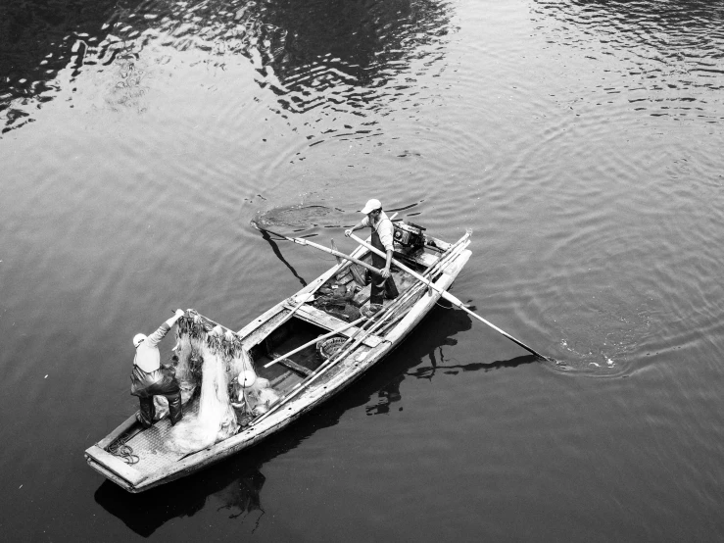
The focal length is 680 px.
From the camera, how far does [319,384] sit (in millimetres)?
10461

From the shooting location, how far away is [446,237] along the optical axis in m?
14.2

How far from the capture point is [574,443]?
10047mm

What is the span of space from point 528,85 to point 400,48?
4.37 metres

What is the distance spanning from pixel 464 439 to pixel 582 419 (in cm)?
186

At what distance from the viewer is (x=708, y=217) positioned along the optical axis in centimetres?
1431

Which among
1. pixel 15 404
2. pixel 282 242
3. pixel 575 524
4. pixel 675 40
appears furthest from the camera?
pixel 675 40

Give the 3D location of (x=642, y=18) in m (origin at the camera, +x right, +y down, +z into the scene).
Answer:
(9.09, -8.22, 22.11)

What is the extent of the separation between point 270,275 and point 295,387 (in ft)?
11.6

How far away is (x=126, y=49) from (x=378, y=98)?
8.79 m

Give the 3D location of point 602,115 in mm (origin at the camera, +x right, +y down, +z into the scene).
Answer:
(6224, -4052, 17672)

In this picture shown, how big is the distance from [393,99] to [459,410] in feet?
34.8

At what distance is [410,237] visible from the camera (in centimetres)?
1267

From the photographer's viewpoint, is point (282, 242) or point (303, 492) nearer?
point (303, 492)

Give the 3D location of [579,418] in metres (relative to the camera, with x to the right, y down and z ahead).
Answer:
(3.32, 2.24, 10.41)

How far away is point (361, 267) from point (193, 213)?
4.59m

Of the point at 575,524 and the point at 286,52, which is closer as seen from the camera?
the point at 575,524

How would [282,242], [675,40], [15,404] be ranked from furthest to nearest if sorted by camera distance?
[675,40] > [282,242] > [15,404]

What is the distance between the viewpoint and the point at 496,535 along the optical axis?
29.2 ft

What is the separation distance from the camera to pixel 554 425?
33.9 feet

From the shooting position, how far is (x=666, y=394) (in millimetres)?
10656

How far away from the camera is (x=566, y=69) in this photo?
19641mm

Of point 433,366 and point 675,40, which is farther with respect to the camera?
point 675,40
